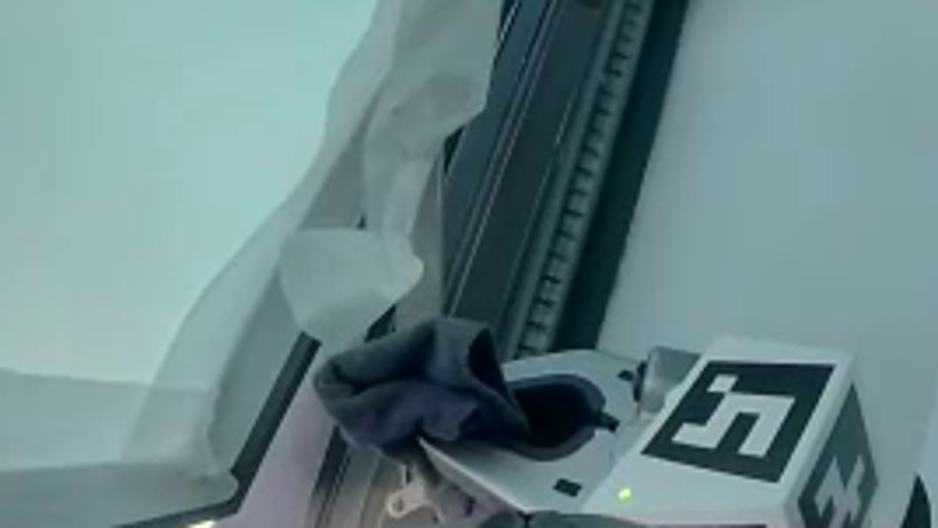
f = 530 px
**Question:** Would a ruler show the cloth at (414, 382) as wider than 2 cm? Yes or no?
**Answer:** Yes

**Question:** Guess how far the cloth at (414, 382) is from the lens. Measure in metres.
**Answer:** Looking through the camera, the cloth at (414, 382) is about 0.232 m away.

